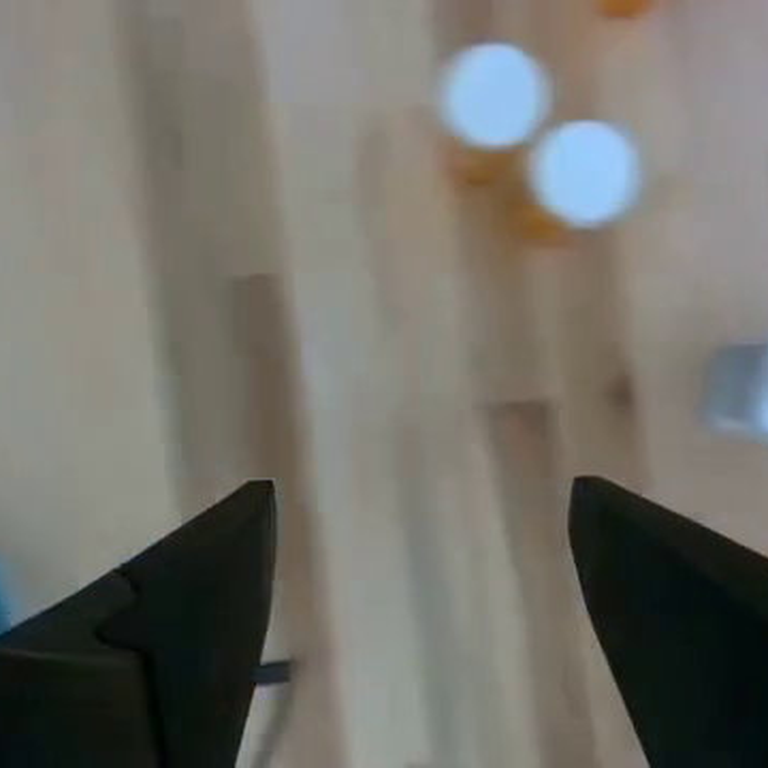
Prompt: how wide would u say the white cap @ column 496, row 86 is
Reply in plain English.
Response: It measures about 49 millimetres.

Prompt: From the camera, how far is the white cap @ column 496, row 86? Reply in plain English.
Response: Depth: 300 millimetres.

